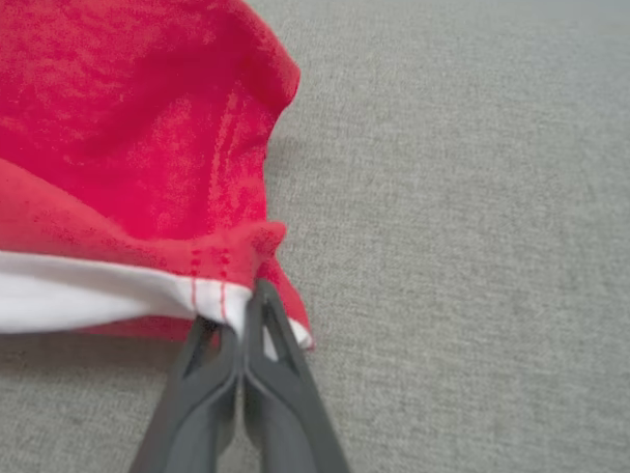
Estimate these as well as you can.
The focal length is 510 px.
Along the camera's viewing axis, the point at (479, 252) is 16 centimeters out.
The distance between the lens and the point at (510, 316) is 15 centimeters.
The z-distance from the camera to the point at (416, 149) is 19 centimeters.
Relative to the camera, the point at (325, 260) sits at a depth of 15 centimeters.
The point at (599, 339) lies at roughly 15 centimeters from the camera.
The extra depth of the point at (440, 270) over the point at (500, 412) is 3 centimeters.
From the point at (325, 260) to the point at (440, 270) it is 3 centimeters.
Measured in 3D, the distance from the point at (599, 339) to the point at (510, 316) is 2 centimeters.
